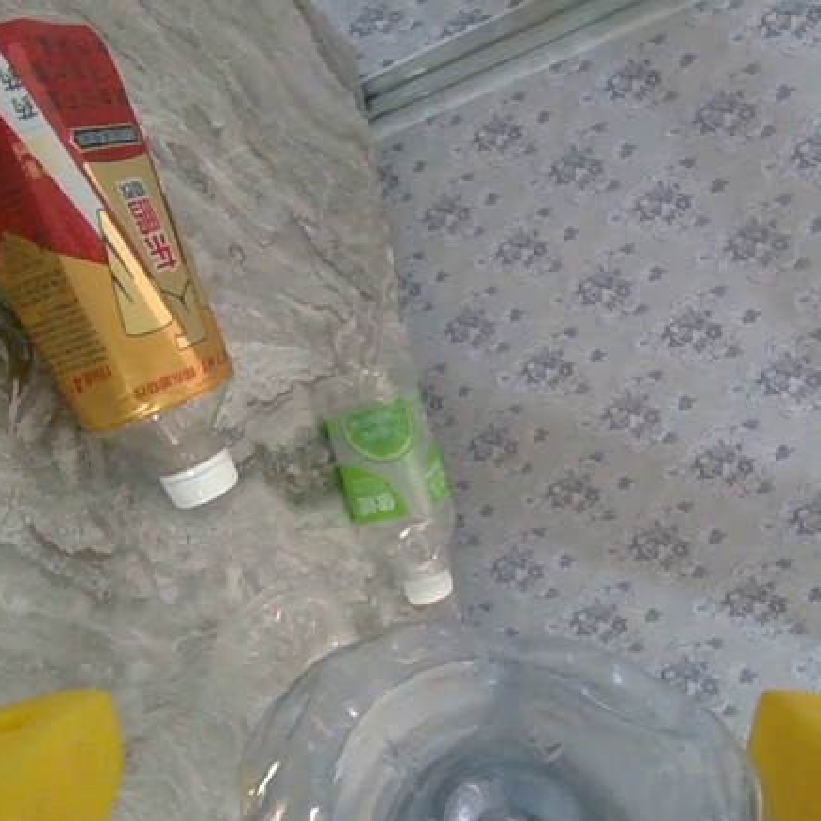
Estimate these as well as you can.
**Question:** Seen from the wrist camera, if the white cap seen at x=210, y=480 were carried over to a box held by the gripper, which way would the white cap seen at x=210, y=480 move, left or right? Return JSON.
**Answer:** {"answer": "right"}

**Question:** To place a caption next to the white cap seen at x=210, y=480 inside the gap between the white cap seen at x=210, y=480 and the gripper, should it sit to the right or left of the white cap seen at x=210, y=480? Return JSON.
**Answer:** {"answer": "right"}

